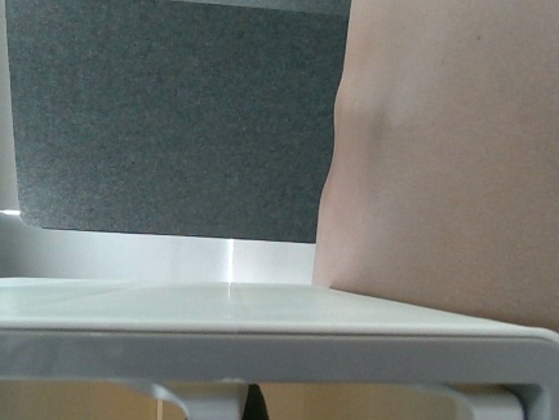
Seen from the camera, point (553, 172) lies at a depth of 15.4 centimeters.
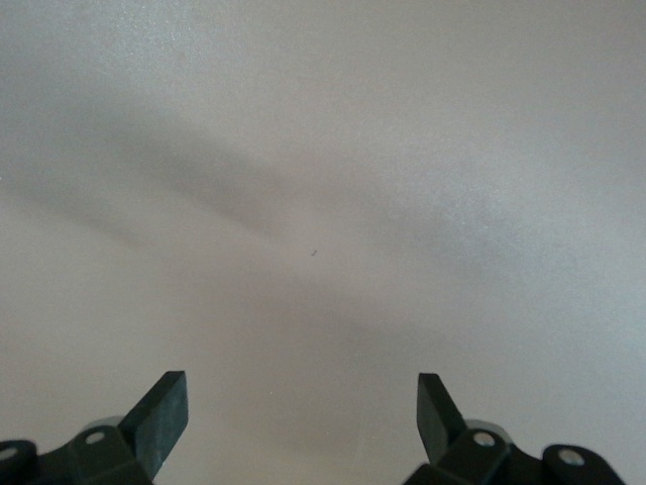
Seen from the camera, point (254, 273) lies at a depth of 27.6 centimeters.
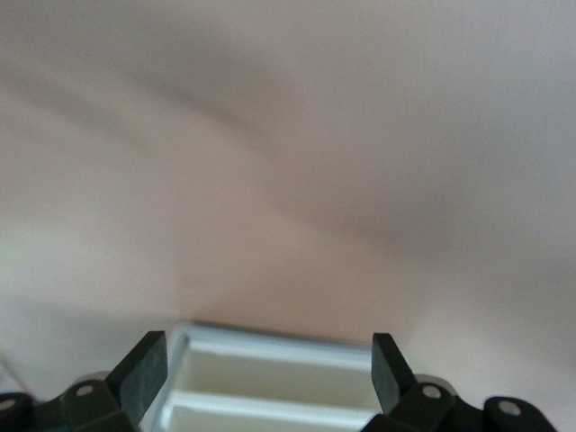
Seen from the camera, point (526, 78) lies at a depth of 21.6 centimeters.
